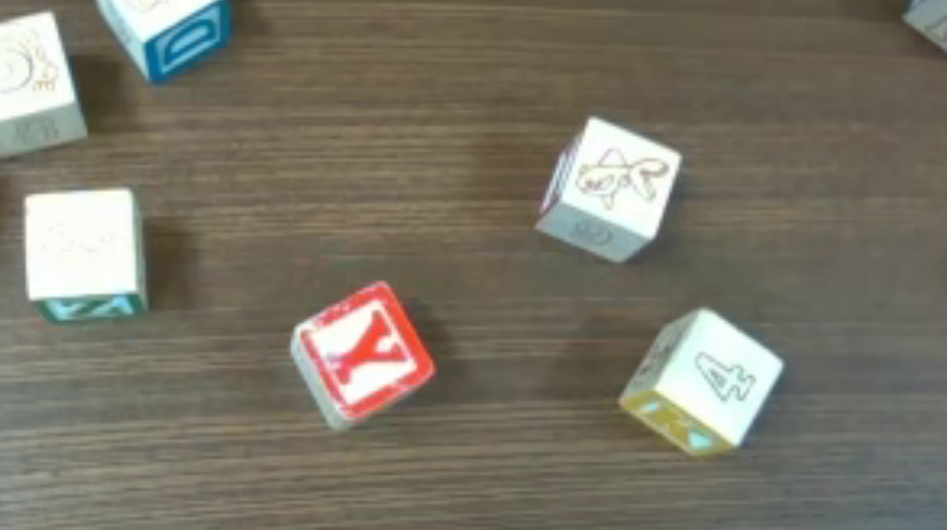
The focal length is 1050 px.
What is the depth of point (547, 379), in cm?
32.6
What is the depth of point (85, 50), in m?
0.336
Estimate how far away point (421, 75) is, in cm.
34.5
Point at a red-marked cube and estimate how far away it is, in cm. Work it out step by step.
Position in the image: (357, 347)
Opposite edges: (309, 384), (411, 328)
Apparent size = sqrt((411 - 309)^2 + (384 - 328)^2) = 116 px
Physical size: about 3.2 cm
Depth = focal length * physical size / apparent size = 1050 * 3.2 / 116 = 29.0 cm
